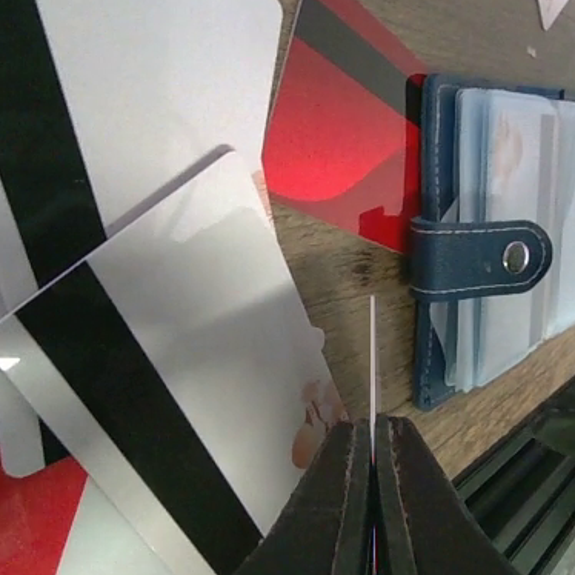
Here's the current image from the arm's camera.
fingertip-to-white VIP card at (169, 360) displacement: Left by 0.037 meters, up by 0.004 meters and forward by 0.018 meters.
